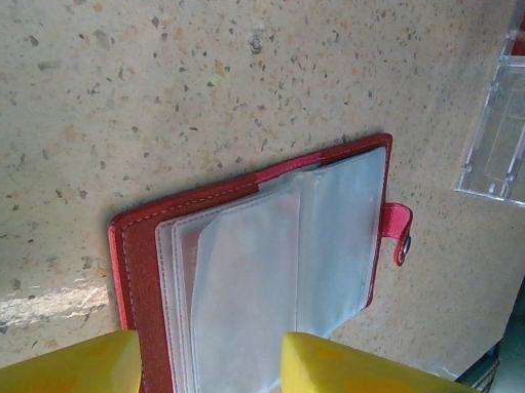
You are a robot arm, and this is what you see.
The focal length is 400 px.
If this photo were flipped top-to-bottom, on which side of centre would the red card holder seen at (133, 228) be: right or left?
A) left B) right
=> A
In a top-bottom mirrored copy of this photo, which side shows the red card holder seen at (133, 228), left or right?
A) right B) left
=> B
